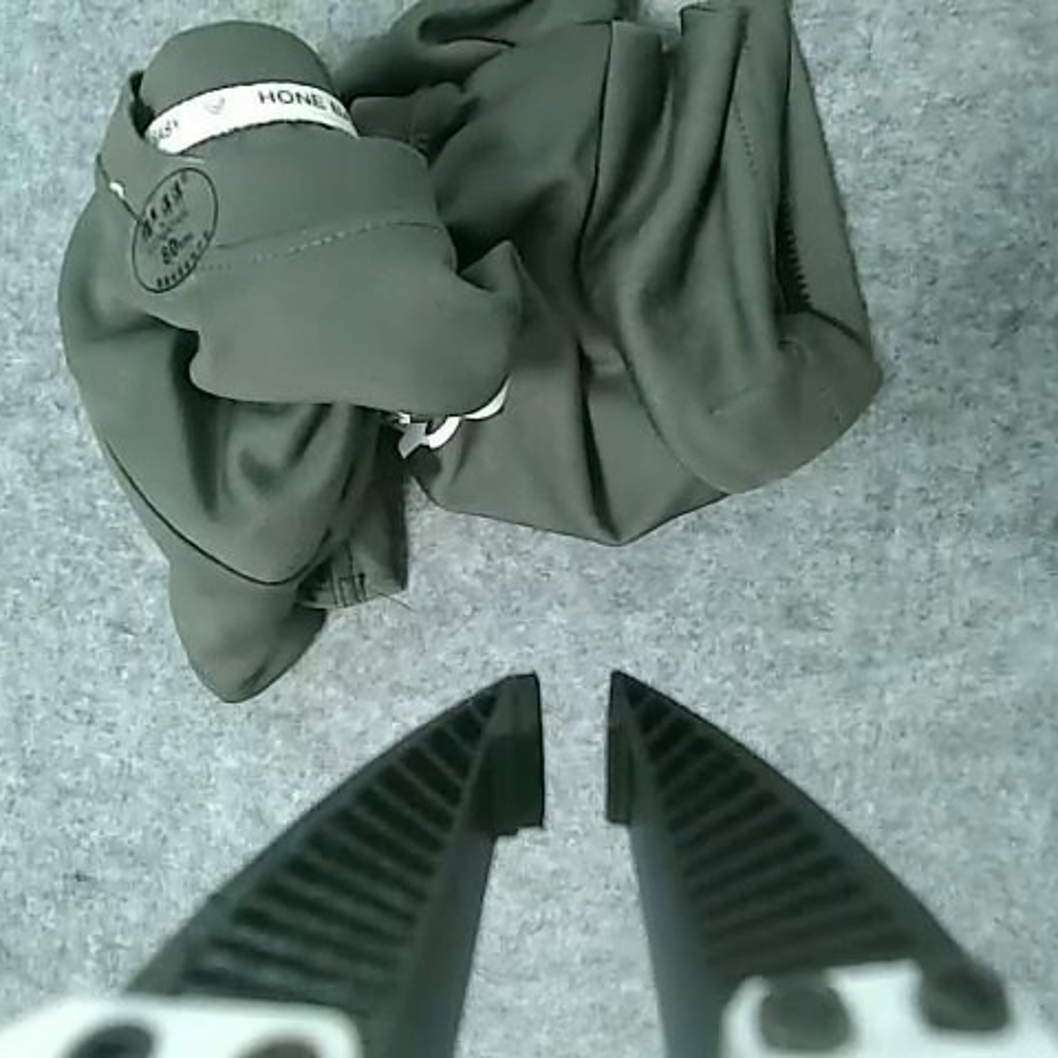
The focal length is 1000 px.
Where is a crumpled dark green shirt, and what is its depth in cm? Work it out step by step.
Location: (560, 309)
Opposite edges: (88, 417), (818, 117)
Apparent size = √((818 − 88)² + (417 − 117)²) = 789 px
True size ≈ 15.7 cm
Distance from the camera = focal length × true size / apparent size = 1000 × 15.7 / 789 = 19.9 cm
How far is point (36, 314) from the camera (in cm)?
23.7
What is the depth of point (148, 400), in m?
0.195
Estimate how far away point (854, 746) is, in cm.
22.2
